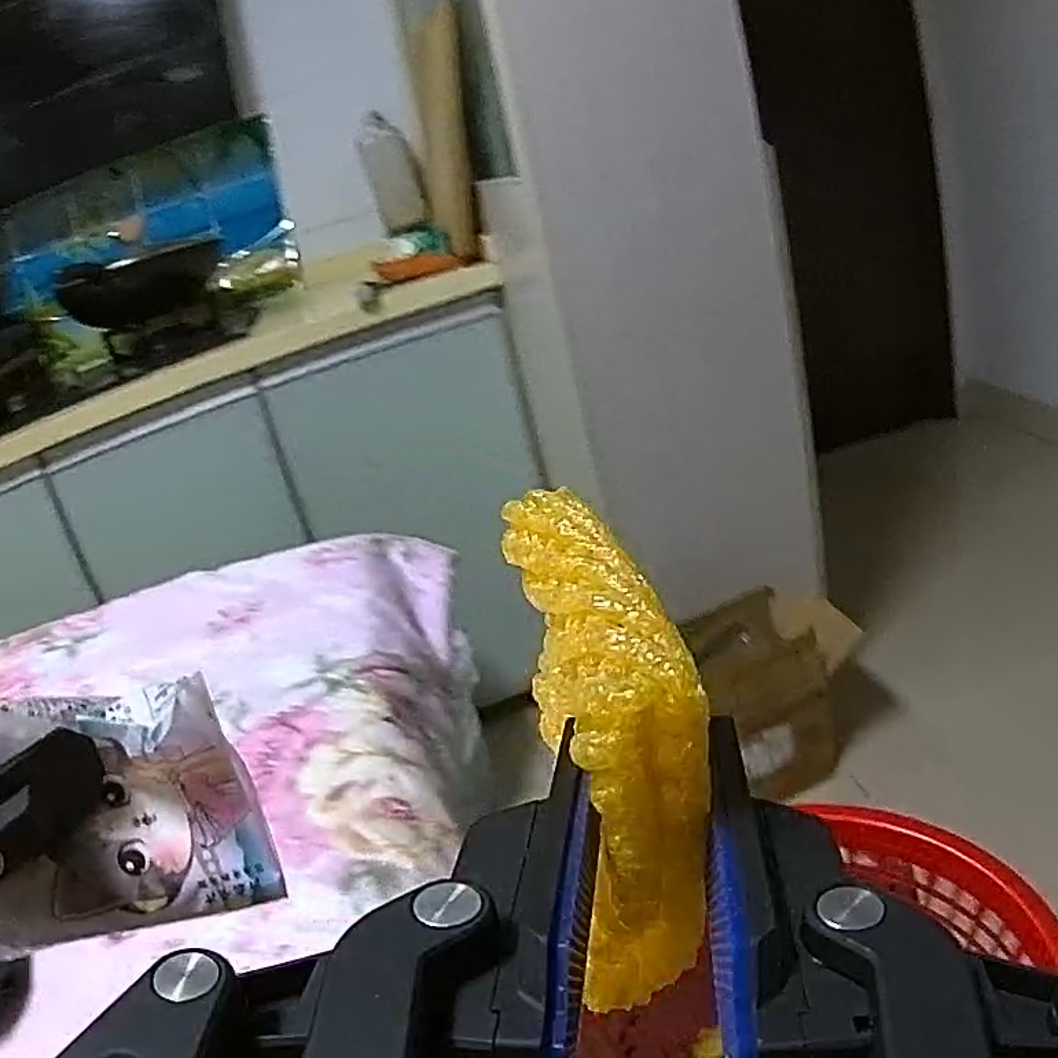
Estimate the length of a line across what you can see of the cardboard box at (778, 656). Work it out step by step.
Physical size ≈ 29.0 cm
Edge pixels: (746, 594), (835, 766)
Size in the image = √((835 − 746)² + (766 − 594)²) = 194 px
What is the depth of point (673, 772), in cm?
10.3
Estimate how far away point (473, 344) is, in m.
1.211
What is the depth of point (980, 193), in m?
2.015
